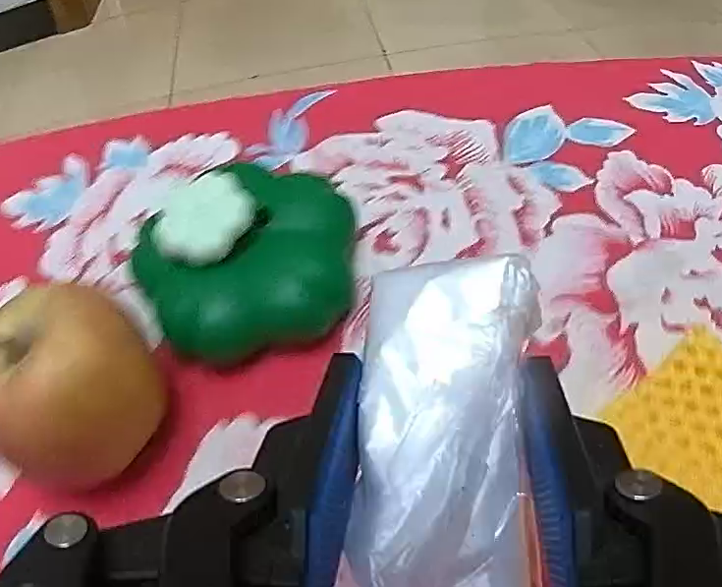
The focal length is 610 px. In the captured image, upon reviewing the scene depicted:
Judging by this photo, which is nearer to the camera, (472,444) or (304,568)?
(304,568)

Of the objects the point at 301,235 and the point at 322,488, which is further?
the point at 301,235

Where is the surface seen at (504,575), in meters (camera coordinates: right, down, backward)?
(0.023, 0.050, -0.096)

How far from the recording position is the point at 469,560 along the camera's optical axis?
0.096 m

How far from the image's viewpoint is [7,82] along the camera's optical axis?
1.419 meters

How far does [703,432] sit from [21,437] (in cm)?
21.8

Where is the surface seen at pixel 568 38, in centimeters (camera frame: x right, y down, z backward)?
(49.7, -61.7, -131.6)

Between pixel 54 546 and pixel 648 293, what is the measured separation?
0.750 ft

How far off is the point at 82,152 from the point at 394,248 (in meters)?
0.195

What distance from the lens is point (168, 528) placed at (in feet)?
0.242

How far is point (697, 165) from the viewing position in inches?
10.68

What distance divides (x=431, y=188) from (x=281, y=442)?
19.9 centimetres

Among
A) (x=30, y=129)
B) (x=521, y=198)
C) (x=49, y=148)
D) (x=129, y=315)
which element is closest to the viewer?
(x=129, y=315)

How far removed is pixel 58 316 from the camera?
0.570 feet

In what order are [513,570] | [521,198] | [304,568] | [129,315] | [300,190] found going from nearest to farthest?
[304,568], [513,570], [129,315], [300,190], [521,198]

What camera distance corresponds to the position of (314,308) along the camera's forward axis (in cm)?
22.2

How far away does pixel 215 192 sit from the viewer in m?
0.226

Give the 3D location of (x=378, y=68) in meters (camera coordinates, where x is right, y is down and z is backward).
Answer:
(0.032, -0.499, -1.285)

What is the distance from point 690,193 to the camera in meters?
0.260

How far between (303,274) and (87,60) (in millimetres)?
1529

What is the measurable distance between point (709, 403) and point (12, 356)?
228 millimetres

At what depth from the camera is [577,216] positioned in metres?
0.257

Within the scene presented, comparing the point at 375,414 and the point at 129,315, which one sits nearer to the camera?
the point at 375,414
